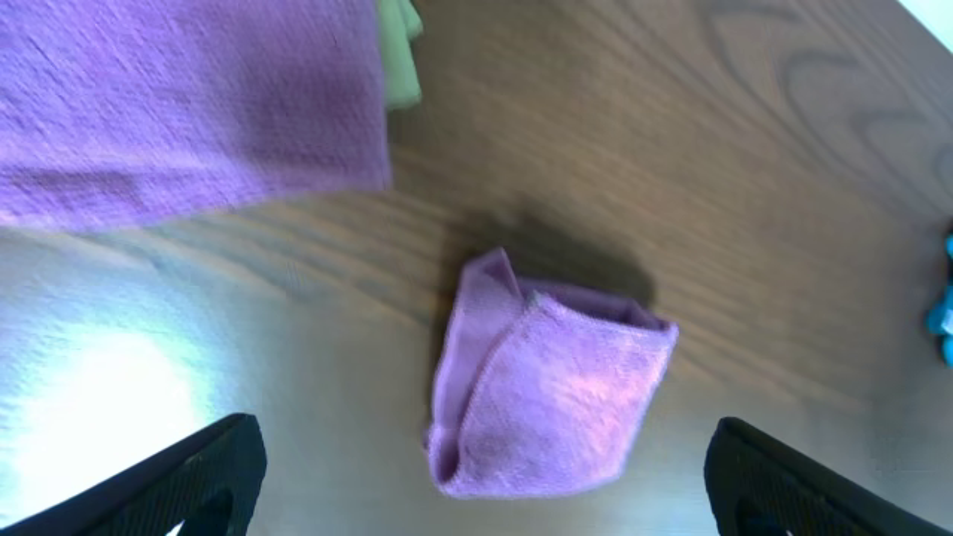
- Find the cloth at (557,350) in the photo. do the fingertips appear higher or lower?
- lower
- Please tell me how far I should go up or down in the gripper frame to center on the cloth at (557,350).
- 7.0 centimeters down
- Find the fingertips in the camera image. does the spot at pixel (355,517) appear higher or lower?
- lower
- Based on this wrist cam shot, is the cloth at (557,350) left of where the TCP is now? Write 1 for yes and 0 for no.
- 0
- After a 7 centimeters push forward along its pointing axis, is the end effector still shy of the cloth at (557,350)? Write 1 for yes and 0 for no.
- 1
